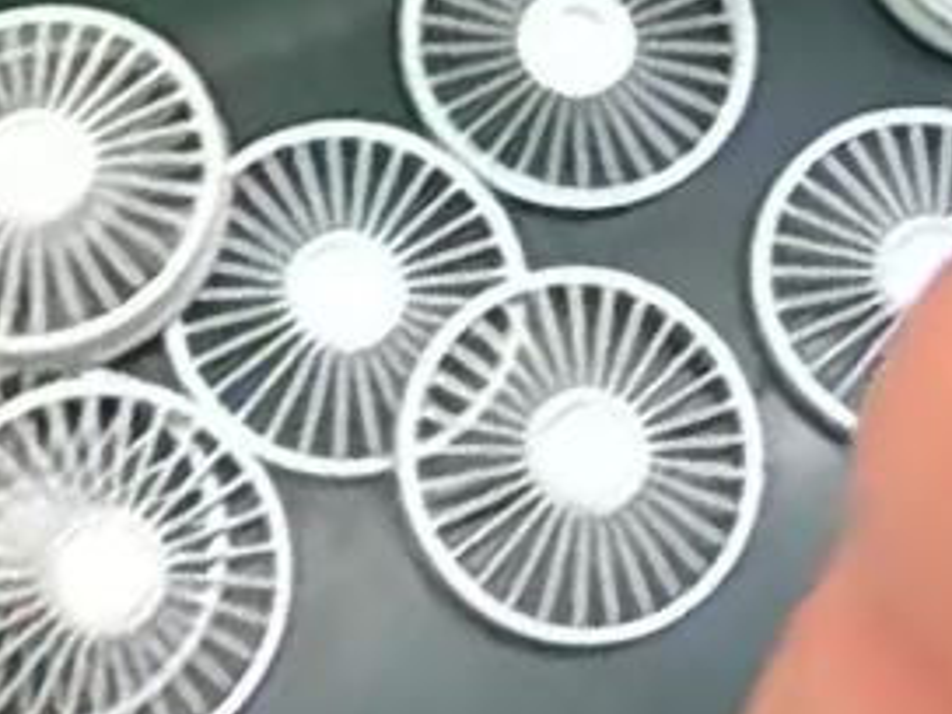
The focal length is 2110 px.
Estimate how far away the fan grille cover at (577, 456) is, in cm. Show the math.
Endpoints: (577, 265), (577, 650)
True span ≈ 9.2 cm
Span in the image = 650 − 265 = 385 px
Distance = focal length × true span / span in the image = 2110 × 9.2 / 385 = 50.4 cm
